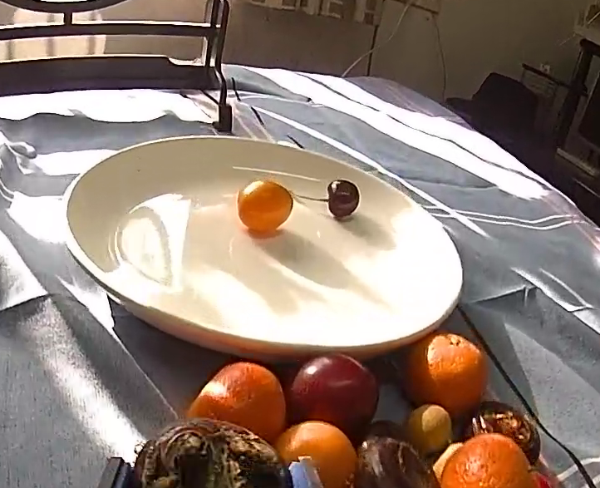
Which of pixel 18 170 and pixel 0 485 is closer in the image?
pixel 0 485

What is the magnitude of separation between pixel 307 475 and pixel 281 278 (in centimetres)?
21.0

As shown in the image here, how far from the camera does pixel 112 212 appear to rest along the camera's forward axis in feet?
1.055

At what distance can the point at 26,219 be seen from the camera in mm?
317

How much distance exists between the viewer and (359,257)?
356 millimetres

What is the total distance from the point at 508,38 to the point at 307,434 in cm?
170.4

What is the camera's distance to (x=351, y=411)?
0.203 m

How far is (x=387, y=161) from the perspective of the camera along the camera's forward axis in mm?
584

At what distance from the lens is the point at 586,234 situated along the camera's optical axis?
21.19 inches

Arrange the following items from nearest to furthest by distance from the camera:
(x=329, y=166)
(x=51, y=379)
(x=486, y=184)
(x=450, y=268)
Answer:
(x=51, y=379) → (x=450, y=268) → (x=329, y=166) → (x=486, y=184)

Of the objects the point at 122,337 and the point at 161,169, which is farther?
the point at 161,169

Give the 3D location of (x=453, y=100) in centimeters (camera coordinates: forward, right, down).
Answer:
(150.9, 48.3, -45.8)

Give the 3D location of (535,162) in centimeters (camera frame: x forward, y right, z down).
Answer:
(120.4, 60.3, -22.9)

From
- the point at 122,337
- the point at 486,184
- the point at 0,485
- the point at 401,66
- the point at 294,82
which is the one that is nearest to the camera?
the point at 0,485

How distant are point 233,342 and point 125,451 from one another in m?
0.066

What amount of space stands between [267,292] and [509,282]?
19.5cm

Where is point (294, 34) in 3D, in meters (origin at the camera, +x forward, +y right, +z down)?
(1.241, 0.004, -0.540)

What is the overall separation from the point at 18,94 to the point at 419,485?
1.775 feet

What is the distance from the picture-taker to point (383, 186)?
0.410 metres

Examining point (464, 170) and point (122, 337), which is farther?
point (464, 170)

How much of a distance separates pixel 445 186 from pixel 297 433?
43.7cm

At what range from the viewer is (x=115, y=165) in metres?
0.349

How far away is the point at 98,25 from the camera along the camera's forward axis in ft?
1.643
